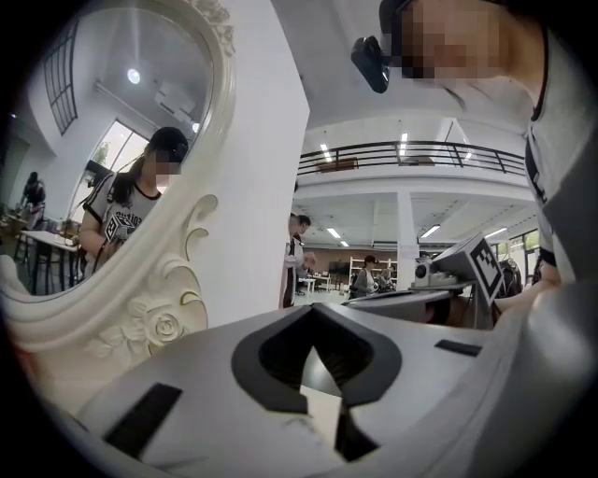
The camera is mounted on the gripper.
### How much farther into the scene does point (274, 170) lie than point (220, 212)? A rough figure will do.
18 cm

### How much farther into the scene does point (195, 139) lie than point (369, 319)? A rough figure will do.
11 cm

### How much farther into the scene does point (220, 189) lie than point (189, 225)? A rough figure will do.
9 cm

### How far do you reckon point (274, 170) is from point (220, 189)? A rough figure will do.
24 cm

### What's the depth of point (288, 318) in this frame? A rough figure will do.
8 cm

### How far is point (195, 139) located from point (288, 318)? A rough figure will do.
30 cm

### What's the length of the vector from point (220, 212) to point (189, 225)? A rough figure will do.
10 cm

